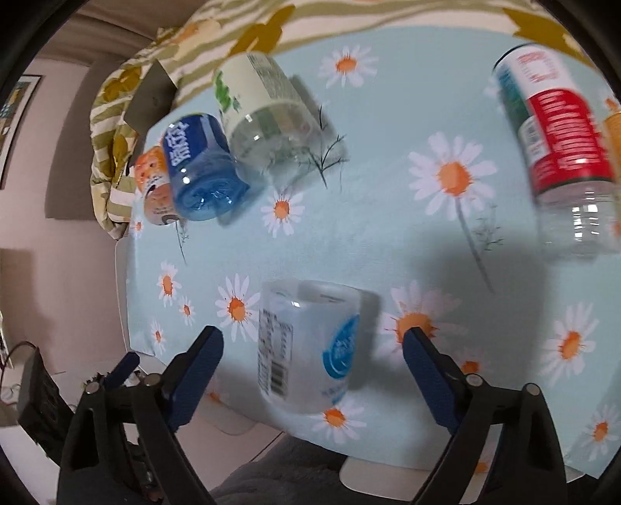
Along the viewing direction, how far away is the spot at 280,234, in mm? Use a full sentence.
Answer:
The range from the camera to the spot at 280,234 is 188mm.
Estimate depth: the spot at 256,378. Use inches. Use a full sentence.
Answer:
In camera coordinates, the spot at 256,378 has a depth of 8in.
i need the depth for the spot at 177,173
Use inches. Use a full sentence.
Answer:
The estimated depth of the spot at 177,173 from the camera is 6in.
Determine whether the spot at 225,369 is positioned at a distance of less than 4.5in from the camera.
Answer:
No.
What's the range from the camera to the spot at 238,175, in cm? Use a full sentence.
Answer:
In camera coordinates, the spot at 238,175 has a depth of 18cm.
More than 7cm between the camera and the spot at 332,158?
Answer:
Yes.
